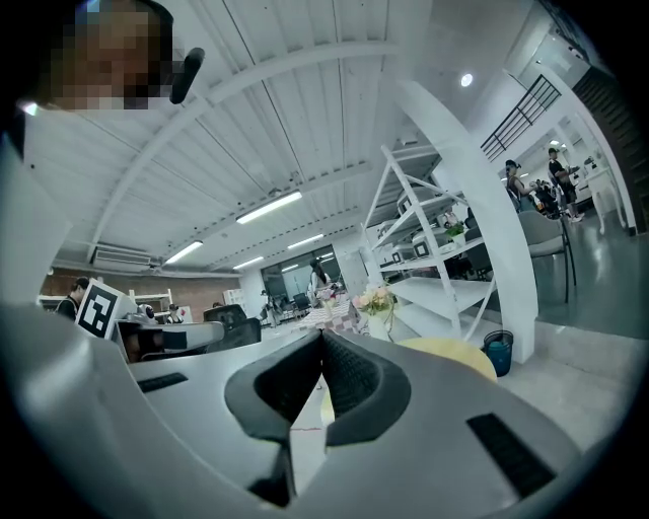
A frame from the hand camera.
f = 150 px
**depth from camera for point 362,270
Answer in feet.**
17.9

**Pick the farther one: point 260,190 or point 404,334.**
point 260,190

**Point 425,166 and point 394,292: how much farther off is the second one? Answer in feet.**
3.1

